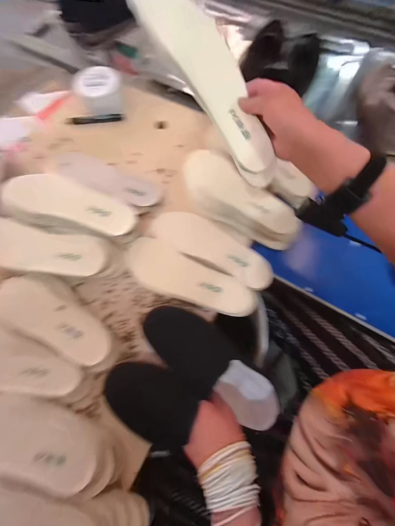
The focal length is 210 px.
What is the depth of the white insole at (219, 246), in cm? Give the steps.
Edges: (155, 217), (273, 277)
Actual span ≈ 26.0 cm
Span in the image = sqrt((273 - 155)^2 + (277 - 217)^2) = 132 px
Distance = focal length * actual span / span in the image = 210 * 26.0 / 132 = 41.4 cm
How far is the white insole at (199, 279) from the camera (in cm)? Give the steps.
Edges: (127, 250), (252, 312)
Actual span ≈ 26.6 cm
Span in the image = sqrt((252 - 127)^2 + (312 - 250)^2) = 140 px
Distance = focal length * actual span / span in the image = 210 * 26.6 / 140 = 39.9 cm
